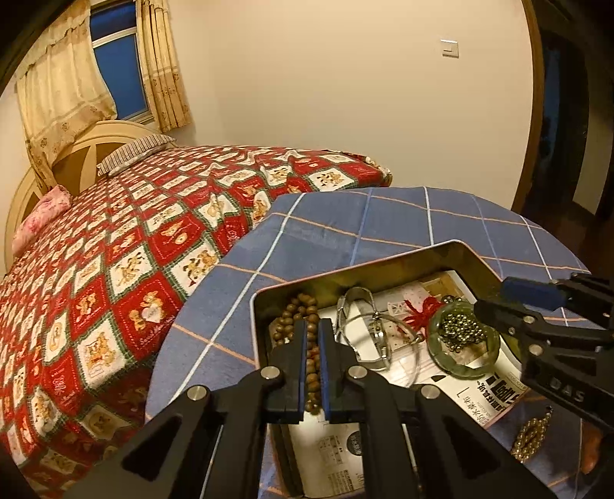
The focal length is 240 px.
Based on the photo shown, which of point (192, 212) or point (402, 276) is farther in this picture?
point (192, 212)

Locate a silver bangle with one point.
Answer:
(384,338)

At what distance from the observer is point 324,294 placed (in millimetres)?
191

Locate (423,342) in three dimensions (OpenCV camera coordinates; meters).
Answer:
(0.094, 0.075, 0.165)

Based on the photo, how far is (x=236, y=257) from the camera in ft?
0.86

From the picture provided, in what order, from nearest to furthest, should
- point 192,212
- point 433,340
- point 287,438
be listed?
point 287,438 → point 433,340 → point 192,212

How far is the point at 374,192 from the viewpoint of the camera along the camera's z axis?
0.34m

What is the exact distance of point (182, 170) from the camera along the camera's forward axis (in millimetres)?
698

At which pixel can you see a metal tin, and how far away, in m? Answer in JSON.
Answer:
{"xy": [361, 271], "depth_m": 0.186}

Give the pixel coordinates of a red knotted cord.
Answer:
[423,315]

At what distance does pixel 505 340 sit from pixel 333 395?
0.18m

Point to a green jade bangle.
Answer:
(465,369)

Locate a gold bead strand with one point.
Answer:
(532,438)

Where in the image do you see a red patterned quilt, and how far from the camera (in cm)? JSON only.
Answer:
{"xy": [114, 269], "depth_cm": 28.0}

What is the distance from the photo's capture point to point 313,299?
17.4 centimetres

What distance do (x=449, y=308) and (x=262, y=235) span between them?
21.4 centimetres

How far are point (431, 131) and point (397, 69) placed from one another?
15.05 inches

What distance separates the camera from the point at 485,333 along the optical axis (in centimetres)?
14.5

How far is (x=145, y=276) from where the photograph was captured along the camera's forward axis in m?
0.27

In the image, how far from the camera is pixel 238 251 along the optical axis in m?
0.27

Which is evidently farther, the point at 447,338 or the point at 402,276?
the point at 402,276

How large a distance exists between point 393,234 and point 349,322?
13.8 centimetres

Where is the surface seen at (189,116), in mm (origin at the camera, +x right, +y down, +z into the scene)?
(-1047, -1211, 1698)
